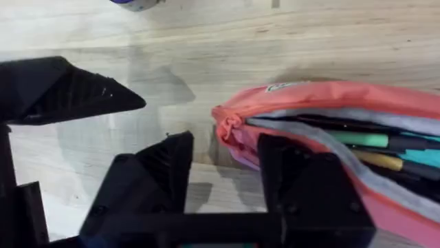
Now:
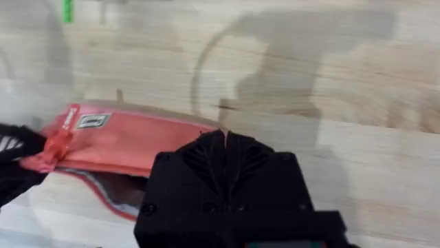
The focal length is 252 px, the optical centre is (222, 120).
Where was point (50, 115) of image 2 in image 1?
[206, 119]
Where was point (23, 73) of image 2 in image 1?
[181, 74]
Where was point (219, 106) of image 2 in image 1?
out of view
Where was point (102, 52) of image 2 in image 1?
[275, 39]
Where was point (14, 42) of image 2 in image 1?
[176, 43]
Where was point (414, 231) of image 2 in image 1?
out of view
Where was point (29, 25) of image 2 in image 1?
[193, 23]
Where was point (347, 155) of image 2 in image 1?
out of view
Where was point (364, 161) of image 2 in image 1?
out of view
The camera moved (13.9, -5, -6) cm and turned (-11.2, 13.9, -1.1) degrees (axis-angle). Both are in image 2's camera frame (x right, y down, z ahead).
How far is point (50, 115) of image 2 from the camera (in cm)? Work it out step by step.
Same point in image 1: (206, 119)
Lens distortion: small
With the camera's turn undone = (206, 119) rotated by (11.2, -13.9, 1.1) degrees = (142, 67)
Parallax in x = 142 − 50 = 92 px
Pixels from centre = 142 − 222 = -80 px
Depth = (focal length × move right − pixels from centre × move ahead) / parallax = (252 × 13.9 − (-80) × (-6)) / 92 = (3502.8 − 480) / 92 = 3022.8 / 92 = 32.9 cm
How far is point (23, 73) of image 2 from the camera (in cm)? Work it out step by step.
Same point in image 1: (181, 74)
Lens distortion: small
With the camera's turn undone = (181, 74) rotated by (11.2, -13.9, 1.1) degrees = (111, 13)
Parallax in x = 111 − 23 = 88 px
Pixels from centre = 111 − 222 = -111 px
Depth = (focal length × move right − pixels from centre × move ahead) / parallax = (252 × 13.9 − (-111) × (-6)) / 88 = (3502.8 − 666) / 88 = 2836.8 / 88 = 32.2 cm
